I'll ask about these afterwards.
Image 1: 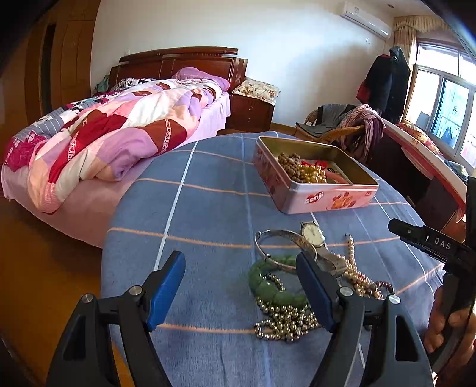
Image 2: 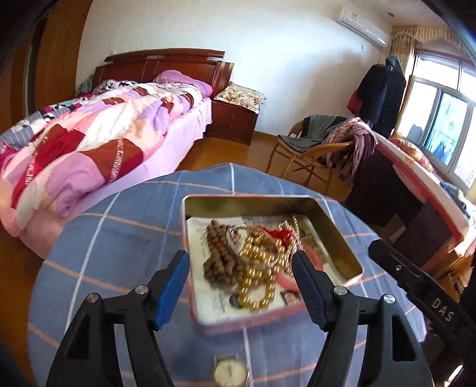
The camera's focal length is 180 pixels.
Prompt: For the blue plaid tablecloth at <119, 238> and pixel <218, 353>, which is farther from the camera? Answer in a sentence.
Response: The blue plaid tablecloth at <119, 238> is more distant.

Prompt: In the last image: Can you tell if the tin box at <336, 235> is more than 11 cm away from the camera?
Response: Yes.

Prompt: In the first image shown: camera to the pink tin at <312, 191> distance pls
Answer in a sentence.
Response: It's about 21.7 cm away.

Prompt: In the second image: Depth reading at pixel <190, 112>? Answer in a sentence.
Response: Its depth is about 123.6 cm.

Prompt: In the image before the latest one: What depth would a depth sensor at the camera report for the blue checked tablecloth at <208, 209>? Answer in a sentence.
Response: The depth is 21.7 cm.

